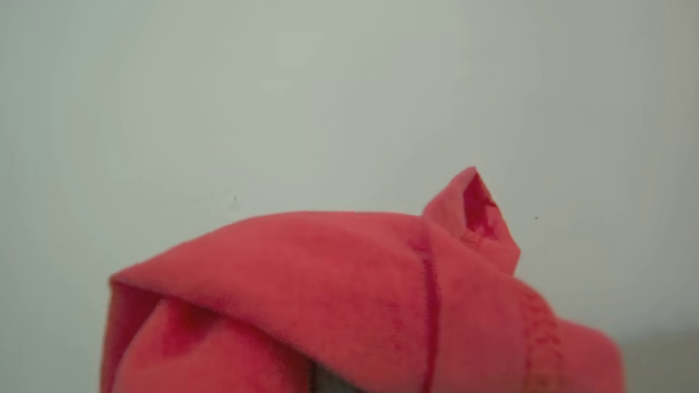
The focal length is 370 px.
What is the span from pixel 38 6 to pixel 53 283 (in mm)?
405

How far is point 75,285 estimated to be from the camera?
0.519m

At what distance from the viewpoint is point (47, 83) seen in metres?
0.496

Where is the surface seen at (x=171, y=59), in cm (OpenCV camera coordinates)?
(-26.2, -20.2, 53.7)

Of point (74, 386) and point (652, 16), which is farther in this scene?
point (652, 16)

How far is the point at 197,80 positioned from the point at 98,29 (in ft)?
0.500

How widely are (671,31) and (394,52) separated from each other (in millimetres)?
534

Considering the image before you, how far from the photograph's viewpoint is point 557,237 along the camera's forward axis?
0.716 meters

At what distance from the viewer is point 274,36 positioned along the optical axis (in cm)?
57.1

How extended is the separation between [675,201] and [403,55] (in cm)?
62.2

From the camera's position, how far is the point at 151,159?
53.9 cm

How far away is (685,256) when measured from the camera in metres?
0.799

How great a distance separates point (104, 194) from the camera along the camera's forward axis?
0.524m

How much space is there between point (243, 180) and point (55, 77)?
0.306 m

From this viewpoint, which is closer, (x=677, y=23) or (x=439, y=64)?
(x=439, y=64)

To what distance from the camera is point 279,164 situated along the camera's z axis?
587mm

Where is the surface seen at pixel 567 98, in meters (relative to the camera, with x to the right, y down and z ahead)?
(0.375, -0.167, 0.697)

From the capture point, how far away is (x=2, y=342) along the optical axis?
494 mm

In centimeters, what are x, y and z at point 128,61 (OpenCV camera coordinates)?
(-32.1, -19.7, 52.2)

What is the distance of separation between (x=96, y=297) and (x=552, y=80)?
837 mm

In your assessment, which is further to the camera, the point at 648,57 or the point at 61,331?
the point at 648,57
